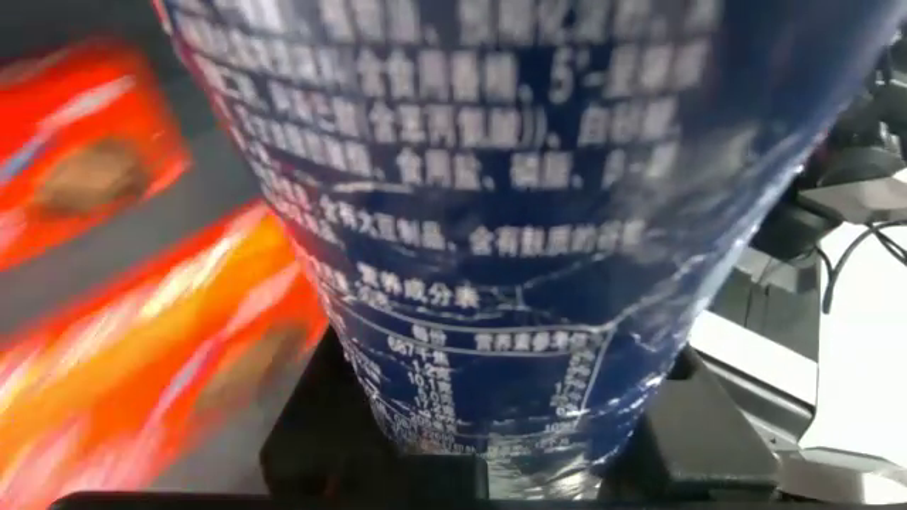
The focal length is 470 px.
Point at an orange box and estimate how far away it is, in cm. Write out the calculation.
Location: (92, 150)
Edges: (29, 59), (99, 222)
Span in pixels = sqrt((99 - 29)^2 + (222 - 59)^2) = 177 px
Actual span: about 10.9 cm
Distance from the camera = focal length * actual span / span in pixels = 470 * 10.9 / 177 = 28.9 cm
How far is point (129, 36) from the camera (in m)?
0.325
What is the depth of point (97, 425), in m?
0.197
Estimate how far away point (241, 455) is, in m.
0.261
